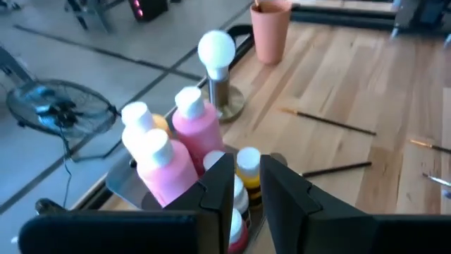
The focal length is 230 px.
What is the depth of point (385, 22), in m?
0.57
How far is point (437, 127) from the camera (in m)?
0.36
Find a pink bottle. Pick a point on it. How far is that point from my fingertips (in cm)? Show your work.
Where the fingertips would meet: pixel (248, 168), depth ≈ 11.0 cm
Pink bottle: pixel (166, 171), depth ≈ 20.1 cm
Forward = object depth - fingertip depth = 20.1 - 11.0 = 9.1 cm
Right of the fingertips ≈ -6.3 cm
Down from the fingertips ≈ 1.9 cm
Straight-line distance = √(forward² + right² + down²) = √(9.1² + (-6.3)² + 1.9²) = 11.2 cm
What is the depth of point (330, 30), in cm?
61.7
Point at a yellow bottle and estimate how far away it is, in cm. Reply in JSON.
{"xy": [248, 156], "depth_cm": 24.6}
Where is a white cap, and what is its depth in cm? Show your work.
Location: (188, 97)
Edges: (186, 86), (193, 119)
Size in pixels = √((193 - 186)² + (119 - 86)²) = 34 px
Real size ≈ 3.4 cm
Distance = focal length · real size / size in pixels = 230 · 3.4 / 34 = 23.0 cm
